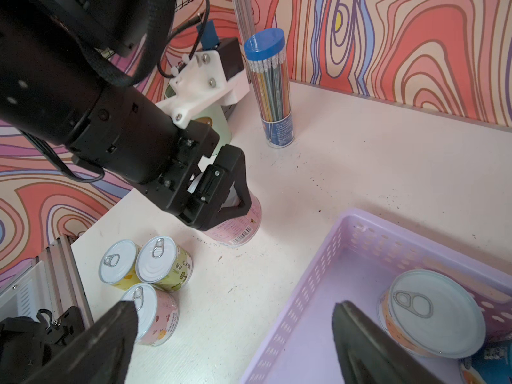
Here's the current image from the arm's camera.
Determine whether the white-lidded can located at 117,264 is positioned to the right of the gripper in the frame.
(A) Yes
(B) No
(B)
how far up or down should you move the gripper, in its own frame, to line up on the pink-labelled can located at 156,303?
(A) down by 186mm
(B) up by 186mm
(A)
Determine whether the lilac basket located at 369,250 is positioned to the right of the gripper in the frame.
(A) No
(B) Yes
(B)
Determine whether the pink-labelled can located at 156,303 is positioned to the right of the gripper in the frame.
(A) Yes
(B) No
(B)
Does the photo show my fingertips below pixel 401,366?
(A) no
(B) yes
(A)
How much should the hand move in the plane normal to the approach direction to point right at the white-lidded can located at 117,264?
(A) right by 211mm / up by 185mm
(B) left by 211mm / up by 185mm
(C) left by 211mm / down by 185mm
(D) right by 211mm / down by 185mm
(C)
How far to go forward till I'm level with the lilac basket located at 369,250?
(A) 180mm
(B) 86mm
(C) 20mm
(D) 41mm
(A)
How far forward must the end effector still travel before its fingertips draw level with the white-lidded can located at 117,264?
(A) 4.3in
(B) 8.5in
(B)
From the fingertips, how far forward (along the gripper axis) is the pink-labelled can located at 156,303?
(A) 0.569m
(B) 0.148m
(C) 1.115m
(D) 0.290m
(B)
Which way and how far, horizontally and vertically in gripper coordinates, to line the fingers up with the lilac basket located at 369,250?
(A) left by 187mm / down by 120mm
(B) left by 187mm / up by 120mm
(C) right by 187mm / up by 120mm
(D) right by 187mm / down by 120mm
(D)
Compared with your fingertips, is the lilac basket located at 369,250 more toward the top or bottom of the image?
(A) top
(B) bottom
(A)
